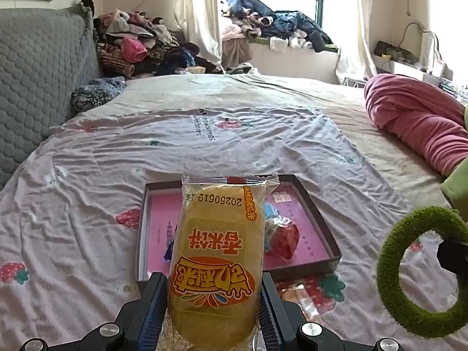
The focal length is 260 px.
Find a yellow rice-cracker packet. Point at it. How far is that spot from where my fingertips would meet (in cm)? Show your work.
Where the fingertips would meet: at (213, 280), depth ~ 13.1 cm
Yellow rice-cracker packet: at (216, 266), depth ~ 10.8 cm
Ahead = object depth - fingertip depth = 10.8 - 13.1 = -2.3 cm
Right of the fingertips ~ 0.1 cm
Down from the fingertips ~ -1.2 cm
Distance = sqrt(ahead**2 + right**2 + down**2) = sqrt((-2.3)**2 + 0.1**2 + (-1.2)**2) = 2.6 cm
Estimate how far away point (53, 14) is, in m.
0.91
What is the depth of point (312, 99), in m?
1.12
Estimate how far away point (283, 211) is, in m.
0.48
